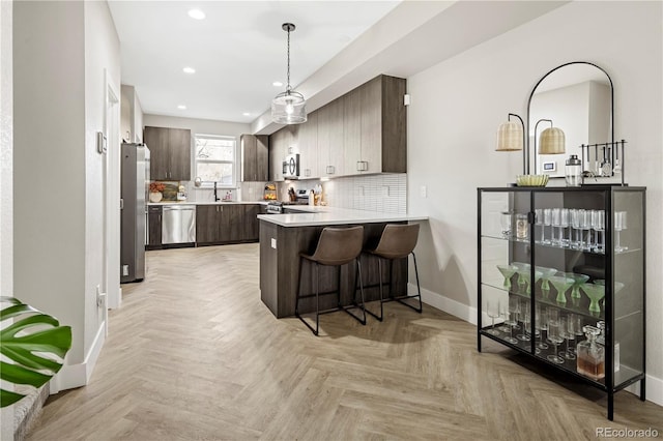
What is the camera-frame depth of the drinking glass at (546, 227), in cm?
236.3
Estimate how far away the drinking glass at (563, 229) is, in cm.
228.7
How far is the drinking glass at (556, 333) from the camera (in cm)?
236.5
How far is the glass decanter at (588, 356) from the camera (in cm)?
206.4
